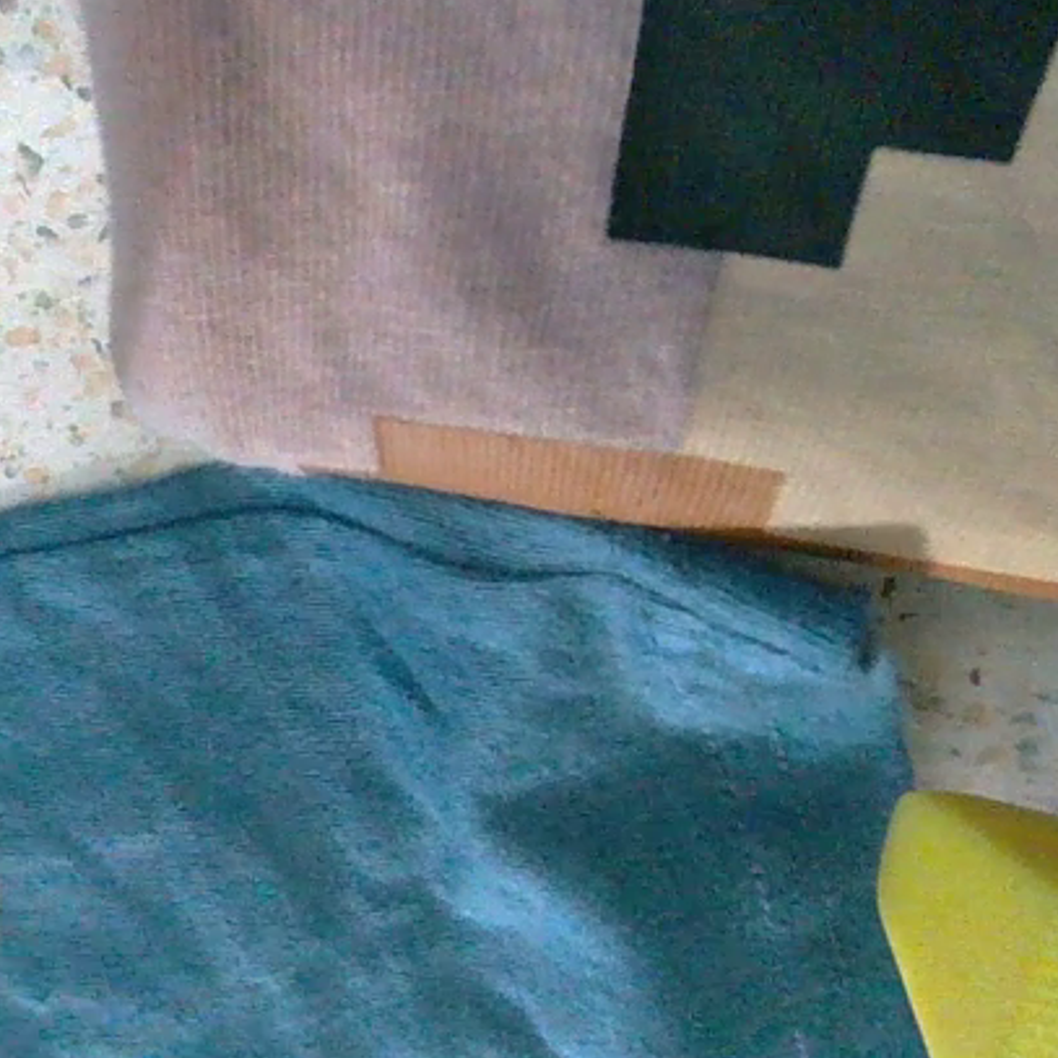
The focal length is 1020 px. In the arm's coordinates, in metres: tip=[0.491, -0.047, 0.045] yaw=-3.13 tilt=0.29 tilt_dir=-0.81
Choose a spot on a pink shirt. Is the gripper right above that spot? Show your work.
Pink shirt: pixel (362, 149)
Going straight down, the gripper lands at: (479, 703)
Gap right in the picture ≈ 0.002 m
Gap up in the picture ≈ 0.060 m
Picture right, in the arm's axes = (cos(yaw), sin(yaw)) = (cos(-3.13), sin(-3.13)) = (-1.000, -0.012)
Picture up, in the arm's axes = (-sin(yaw), cos(yaw)) = (0.012, -1.000)
Move = gap right × picture right + gap up × picture up = 0.002 × (-1.000, -0.012) + 0.060 × (0.012, -1.000) = (-0.001, -0.060) m
New position = tip + move = (0.491, -0.047) + (-0.001, -0.060) = (0.490, -0.107) m
Distance to move = √((-0.001)² + (-0.060)²) = 0.060 m
Lined up (within 0.02 m)? 0.060 ≥ 0.02, so no
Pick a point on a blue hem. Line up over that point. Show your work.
Blue hem: pixel (248, 500)
Going straight down, the gripper lands at: (479, 703)
Gap right in the picture ≈ -0.027 m
Gap up in the picture ≈ 0.024 m
Picture right, in the arm's axes = (cos(yaw), sin(yaw)) = (cos(-3.13), sin(-3.13)) = (-1.000, -0.012)
Picture up, in the arm's axes = (-sin(yaw), cos(yaw)) = (0.012, -1.000)
Move = gap right × picture right + gap up × picture up = -0.027 × (-1.000, -0.012) + 0.024 × (0.012, -1.000) = (0.027, -0.024) m
New position = tip + move = (0.491, -0.047) + (0.027, -0.024) = (0.518, -0.071) m
Distance to move = √(0.027² + (-0.024)²) = 0.036 m
Lined up before the move (within 0.02 m)? 0.036 ≥ 0.02, so no
